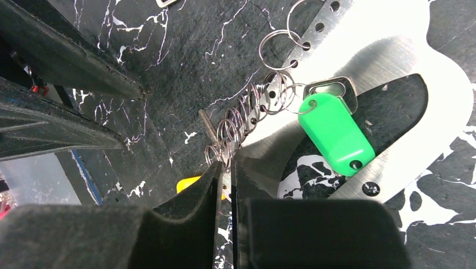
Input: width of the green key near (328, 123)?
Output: around 2.2 centimetres
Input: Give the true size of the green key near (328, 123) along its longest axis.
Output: around 4.5 centimetres
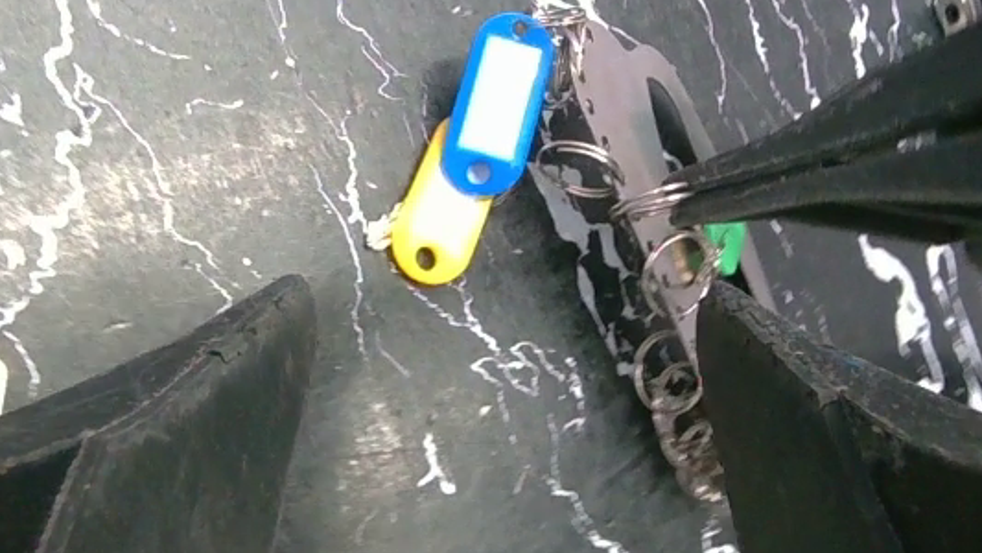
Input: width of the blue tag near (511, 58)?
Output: around 2.0 centimetres
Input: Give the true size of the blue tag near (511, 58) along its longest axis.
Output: around 4.8 centimetres
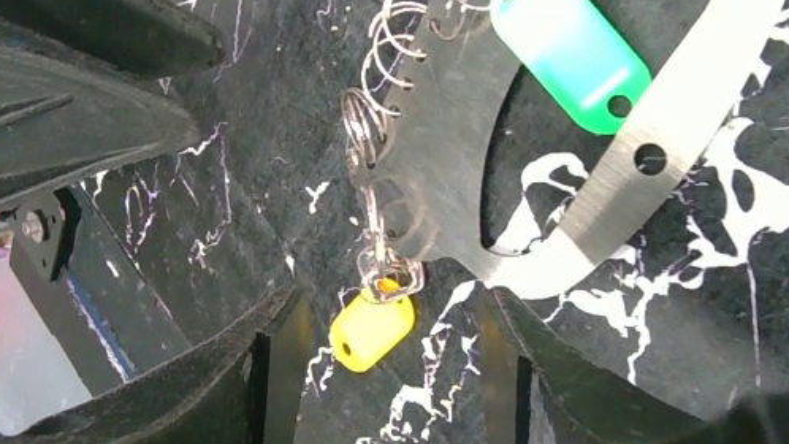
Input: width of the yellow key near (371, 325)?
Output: around 2.3 centimetres
